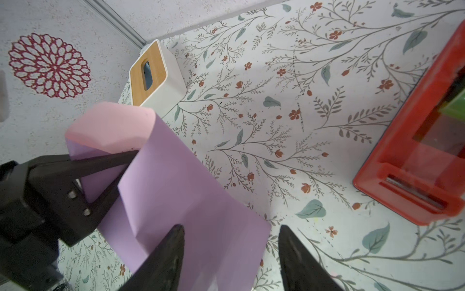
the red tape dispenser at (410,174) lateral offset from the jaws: right by 5.2 inches
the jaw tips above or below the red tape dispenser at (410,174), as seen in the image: below
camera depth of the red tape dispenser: 4.7 inches
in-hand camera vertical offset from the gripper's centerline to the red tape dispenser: up by 0.6 inches
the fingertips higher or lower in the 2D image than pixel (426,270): higher
